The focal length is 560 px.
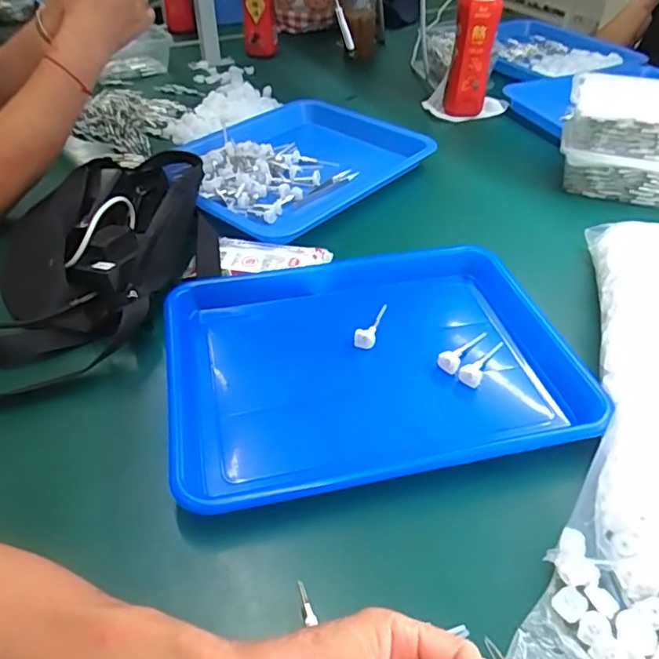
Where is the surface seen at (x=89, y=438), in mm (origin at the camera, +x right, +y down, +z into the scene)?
(-190, 86, 441)

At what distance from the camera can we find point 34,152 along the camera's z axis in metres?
0.647

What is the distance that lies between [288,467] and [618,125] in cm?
56.3

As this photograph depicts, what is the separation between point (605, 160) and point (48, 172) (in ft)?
2.235

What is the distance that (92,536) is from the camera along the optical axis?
0.374 metres

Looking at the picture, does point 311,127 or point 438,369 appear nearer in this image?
point 438,369

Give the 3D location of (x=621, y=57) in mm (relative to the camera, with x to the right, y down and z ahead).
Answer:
(582, -541, 1105)

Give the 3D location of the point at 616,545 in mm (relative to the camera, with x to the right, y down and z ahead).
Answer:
(184, 139, 357)

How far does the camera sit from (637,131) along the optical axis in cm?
65.0

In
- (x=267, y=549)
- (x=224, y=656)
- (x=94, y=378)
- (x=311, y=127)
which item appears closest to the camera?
(x=224, y=656)

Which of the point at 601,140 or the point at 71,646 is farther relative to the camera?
the point at 601,140

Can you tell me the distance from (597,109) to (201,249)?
1.634 ft

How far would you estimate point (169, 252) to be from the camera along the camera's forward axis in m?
0.534

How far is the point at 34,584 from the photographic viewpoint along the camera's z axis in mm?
284

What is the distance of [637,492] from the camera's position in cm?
38.0

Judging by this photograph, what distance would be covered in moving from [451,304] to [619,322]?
0.486ft

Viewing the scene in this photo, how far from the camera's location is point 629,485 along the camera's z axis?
0.383 metres

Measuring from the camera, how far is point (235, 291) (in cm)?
54.1

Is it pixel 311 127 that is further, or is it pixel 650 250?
pixel 311 127

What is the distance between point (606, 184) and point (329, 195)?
13.87 inches

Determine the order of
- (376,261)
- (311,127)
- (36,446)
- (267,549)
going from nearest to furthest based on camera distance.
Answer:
1. (267,549)
2. (36,446)
3. (376,261)
4. (311,127)

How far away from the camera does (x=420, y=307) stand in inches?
21.48

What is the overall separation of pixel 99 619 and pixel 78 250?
368 mm
